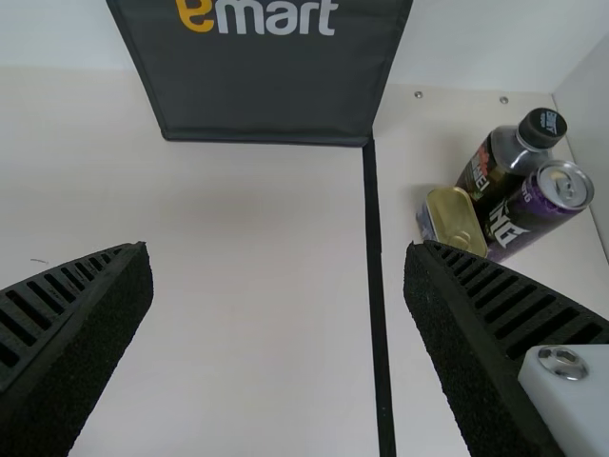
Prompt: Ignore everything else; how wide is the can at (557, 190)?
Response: About 2.0 in

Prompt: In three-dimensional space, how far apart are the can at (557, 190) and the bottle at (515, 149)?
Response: About 2.5 in

